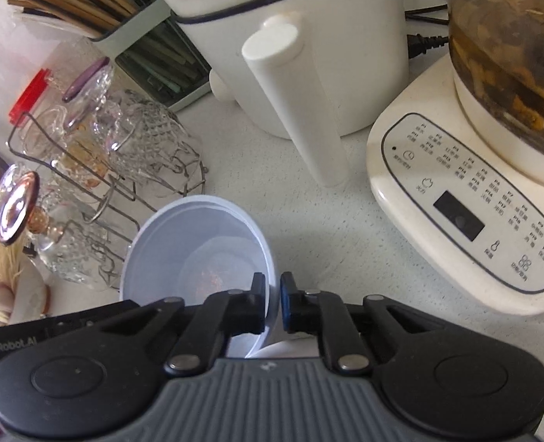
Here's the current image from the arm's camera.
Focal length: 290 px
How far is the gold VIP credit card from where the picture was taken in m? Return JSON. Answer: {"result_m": null}
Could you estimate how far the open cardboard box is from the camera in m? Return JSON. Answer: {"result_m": null}
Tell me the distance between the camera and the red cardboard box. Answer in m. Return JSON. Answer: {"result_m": null}
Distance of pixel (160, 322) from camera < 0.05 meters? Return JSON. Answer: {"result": false}
